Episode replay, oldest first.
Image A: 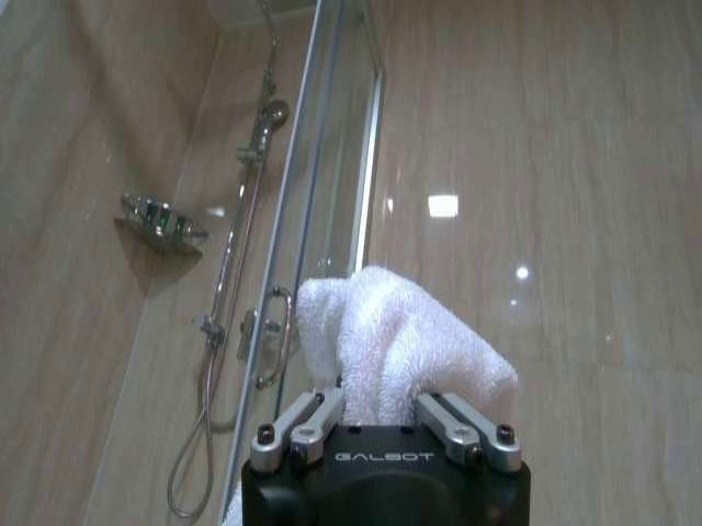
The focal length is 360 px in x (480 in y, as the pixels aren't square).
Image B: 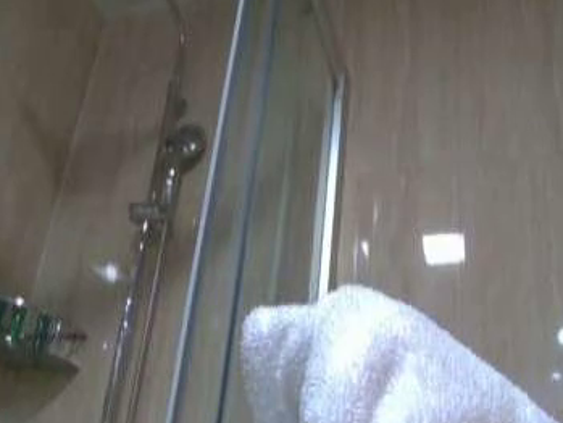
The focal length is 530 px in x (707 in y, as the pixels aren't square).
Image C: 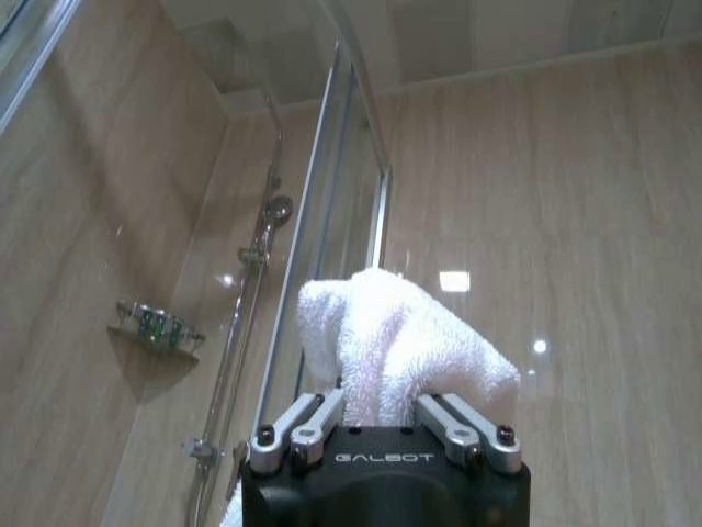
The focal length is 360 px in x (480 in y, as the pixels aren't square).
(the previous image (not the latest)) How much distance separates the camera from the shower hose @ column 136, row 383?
about 1290 millimetres
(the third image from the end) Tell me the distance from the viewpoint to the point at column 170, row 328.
about 1327 millimetres
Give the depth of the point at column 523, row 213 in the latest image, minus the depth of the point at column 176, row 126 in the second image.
-396 millimetres
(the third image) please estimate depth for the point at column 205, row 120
about 1680 millimetres
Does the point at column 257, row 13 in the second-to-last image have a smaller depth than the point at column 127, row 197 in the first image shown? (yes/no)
yes
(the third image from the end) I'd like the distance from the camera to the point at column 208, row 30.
about 1742 millimetres
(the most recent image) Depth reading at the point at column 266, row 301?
about 1344 millimetres
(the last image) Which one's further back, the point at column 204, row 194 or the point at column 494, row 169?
the point at column 204, row 194
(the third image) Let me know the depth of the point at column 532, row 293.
about 1075 millimetres
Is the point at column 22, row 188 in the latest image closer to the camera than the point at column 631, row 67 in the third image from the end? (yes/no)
yes
